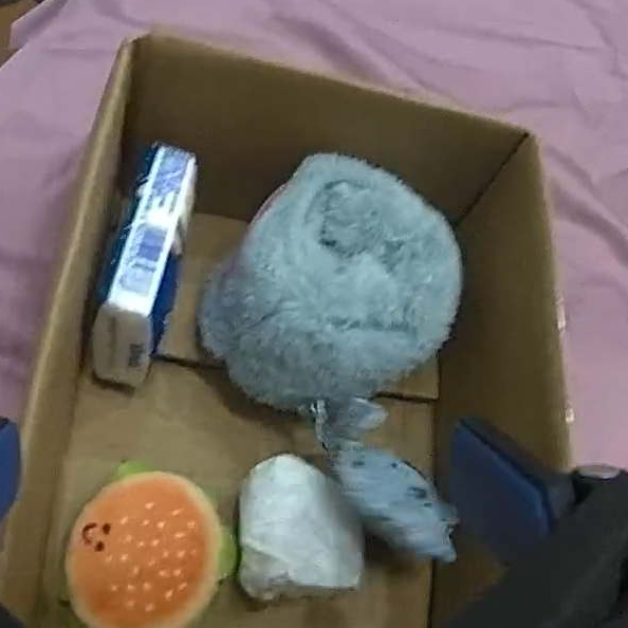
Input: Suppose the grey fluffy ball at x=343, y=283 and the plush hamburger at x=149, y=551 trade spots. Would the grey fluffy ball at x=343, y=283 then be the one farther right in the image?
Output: No
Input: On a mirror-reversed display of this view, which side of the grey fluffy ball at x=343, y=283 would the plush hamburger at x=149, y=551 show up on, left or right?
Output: Right
